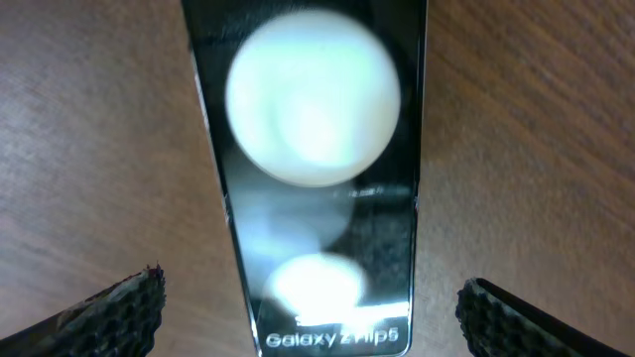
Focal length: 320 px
- What's the distance from my viewpoint to the spot at pixel column 309, row 77? [millimeters] Leave out the unit.
= 103
- Report the depth value at the spot at pixel column 268, row 215. [millimeters] Leave out the unit.
= 123
- Measure how far the spot at pixel column 309, row 77 and the spot at pixel column 268, row 215 are from each other. [millimeters] Leave out the unit.
= 53
- Quick sanity check: the spot at pixel column 494, row 107 more than 200mm out from the camera?
= no
- Estimate the distance from the camera to the spot at pixel column 444, row 54. [millimeters] Leave out the unit.
= 108
- Where along the depth axis is the spot at pixel column 324, row 51, counting from the camera? [millimeters] Leave out the unit.
= 100
